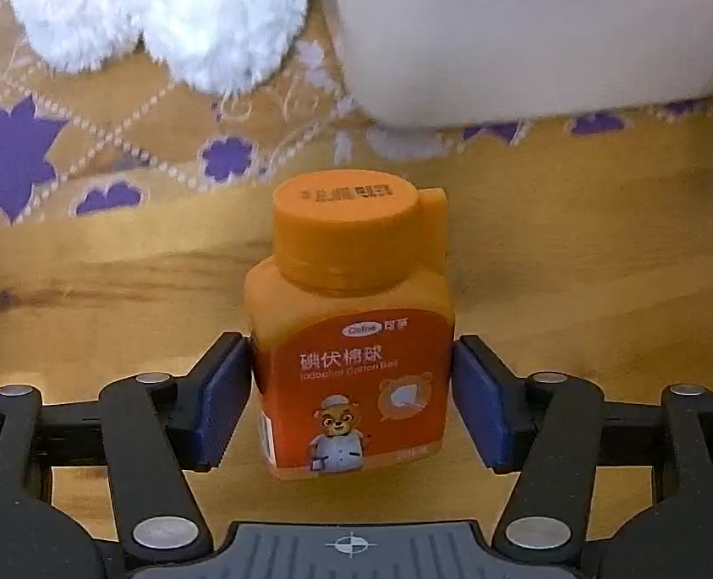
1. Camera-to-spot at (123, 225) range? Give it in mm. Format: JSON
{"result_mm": 285}
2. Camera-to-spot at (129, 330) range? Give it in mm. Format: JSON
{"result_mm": 264}
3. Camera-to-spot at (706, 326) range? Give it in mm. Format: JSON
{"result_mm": 272}
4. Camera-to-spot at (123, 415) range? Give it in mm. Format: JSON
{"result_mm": 91}
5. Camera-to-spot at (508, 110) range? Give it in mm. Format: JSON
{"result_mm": 289}
